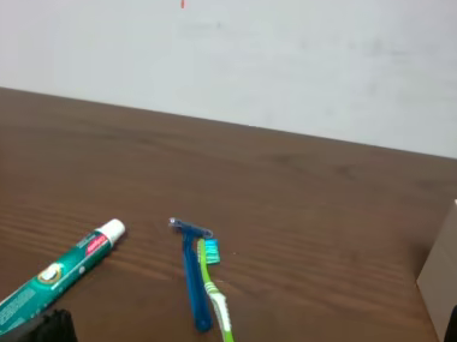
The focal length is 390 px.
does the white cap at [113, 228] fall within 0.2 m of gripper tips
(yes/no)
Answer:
no
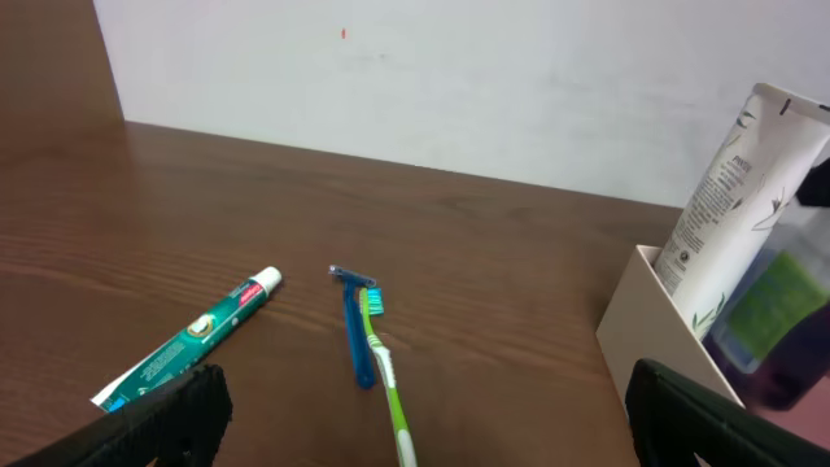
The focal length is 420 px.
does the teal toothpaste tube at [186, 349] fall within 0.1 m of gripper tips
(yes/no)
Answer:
no
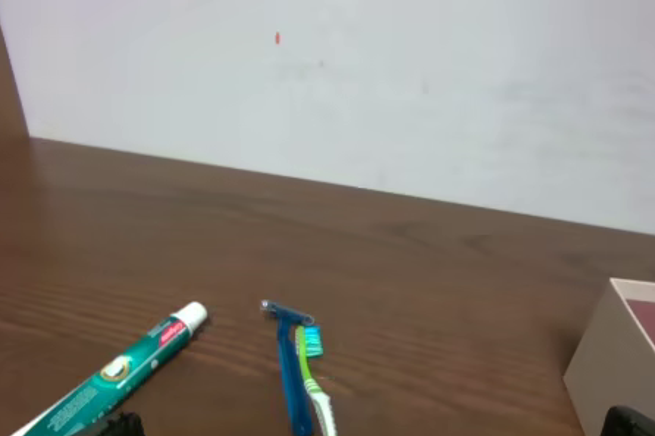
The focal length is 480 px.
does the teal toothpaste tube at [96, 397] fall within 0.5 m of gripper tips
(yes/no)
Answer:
yes
